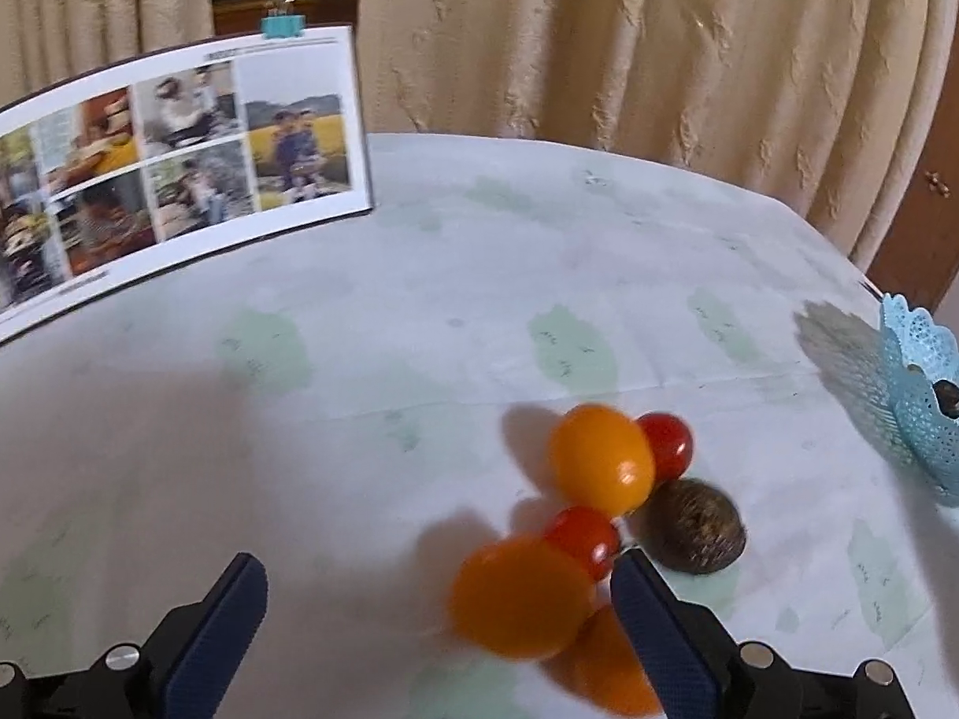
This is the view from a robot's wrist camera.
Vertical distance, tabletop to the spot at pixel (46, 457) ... 0 cm
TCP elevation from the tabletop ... 3 cm
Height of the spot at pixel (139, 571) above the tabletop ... 0 cm
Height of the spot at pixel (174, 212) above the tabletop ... 3 cm
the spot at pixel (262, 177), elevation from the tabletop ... 4 cm
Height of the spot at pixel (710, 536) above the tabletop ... 2 cm
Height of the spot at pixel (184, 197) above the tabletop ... 4 cm
